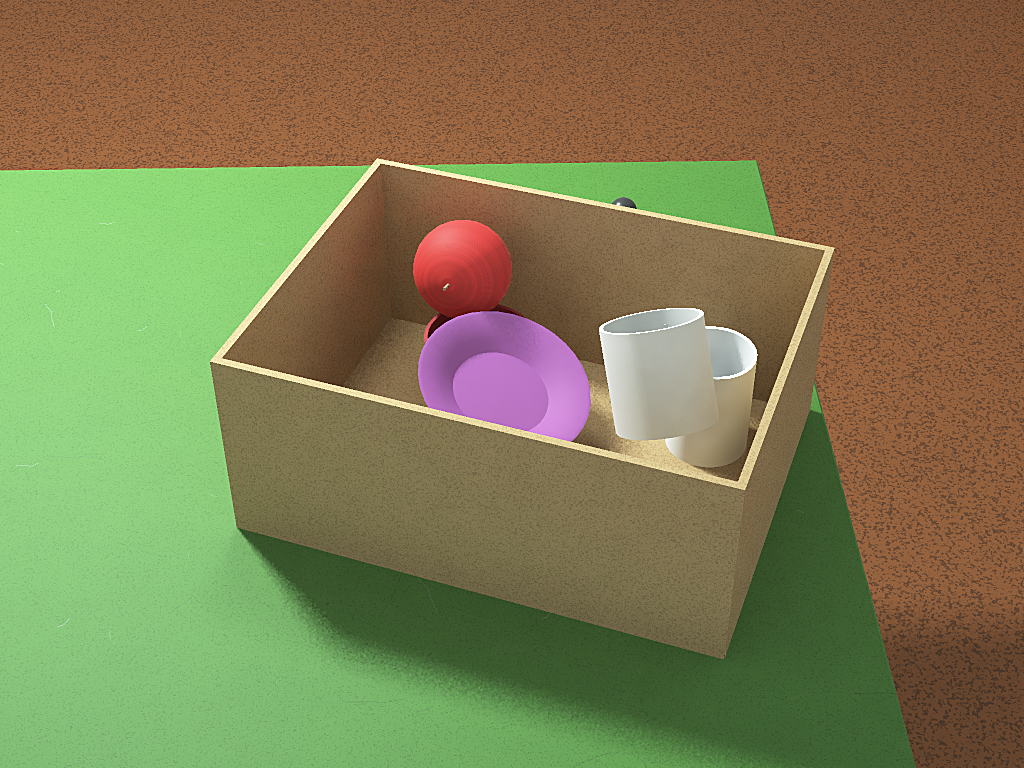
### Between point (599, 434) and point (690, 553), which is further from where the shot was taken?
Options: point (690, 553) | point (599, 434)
point (599, 434)

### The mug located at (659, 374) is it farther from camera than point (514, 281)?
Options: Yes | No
No

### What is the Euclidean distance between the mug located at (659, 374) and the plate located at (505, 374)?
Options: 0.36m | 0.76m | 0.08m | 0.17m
0.17m

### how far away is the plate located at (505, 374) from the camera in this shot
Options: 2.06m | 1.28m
1.28m

